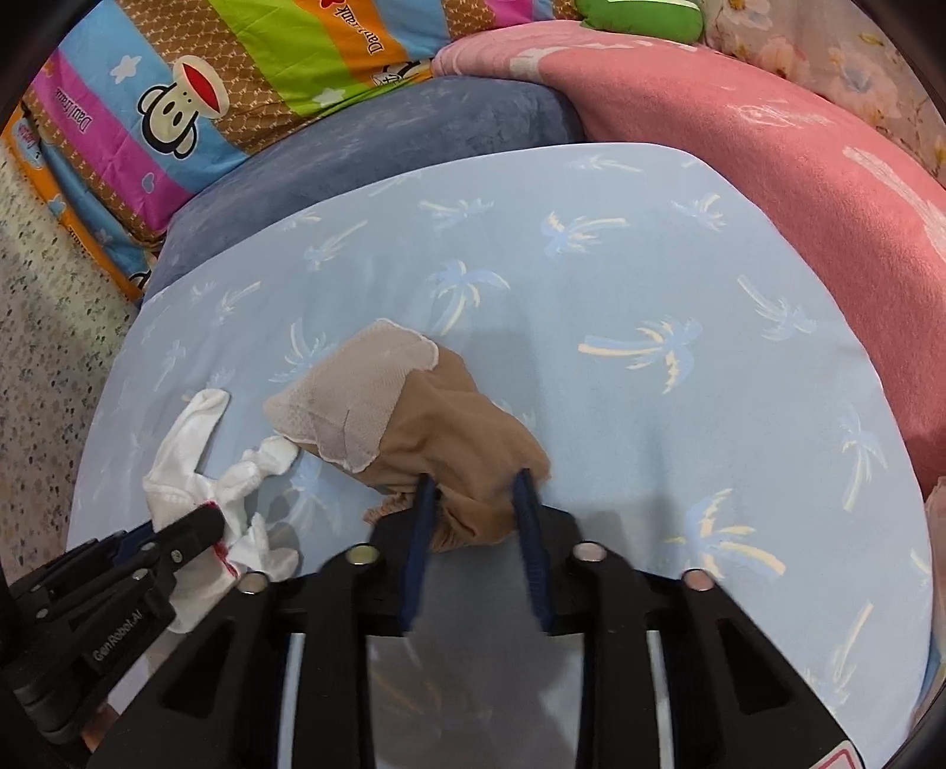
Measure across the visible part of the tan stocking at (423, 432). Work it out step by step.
Physical size ≈ 5.3 cm
Edges: (369, 487), (474, 381)
Size in the image = sqrt((474 - 369)^2 + (487 - 381)^2) = 149 px
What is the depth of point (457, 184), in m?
0.240
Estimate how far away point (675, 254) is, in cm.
16.8
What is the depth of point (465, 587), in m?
0.113
